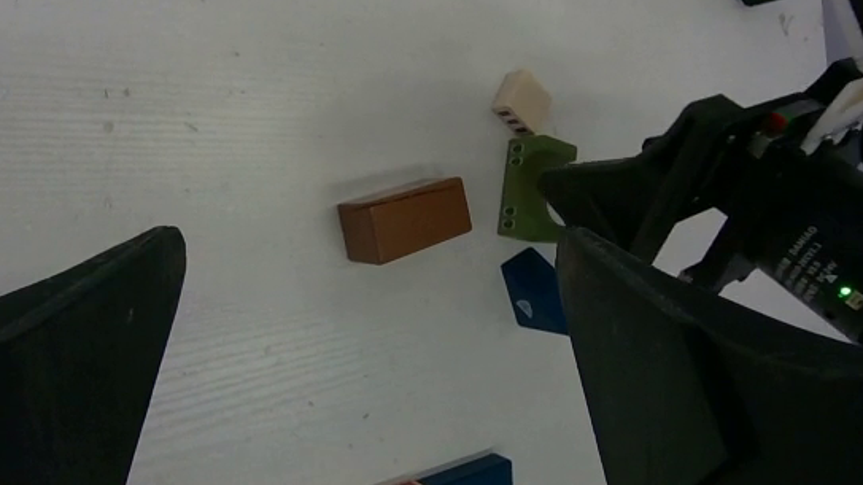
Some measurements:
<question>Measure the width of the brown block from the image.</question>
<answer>3.2 cm</answer>
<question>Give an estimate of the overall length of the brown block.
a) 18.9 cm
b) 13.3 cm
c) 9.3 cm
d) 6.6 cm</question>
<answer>d</answer>
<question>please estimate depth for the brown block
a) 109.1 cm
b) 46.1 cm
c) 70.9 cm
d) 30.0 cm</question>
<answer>d</answer>
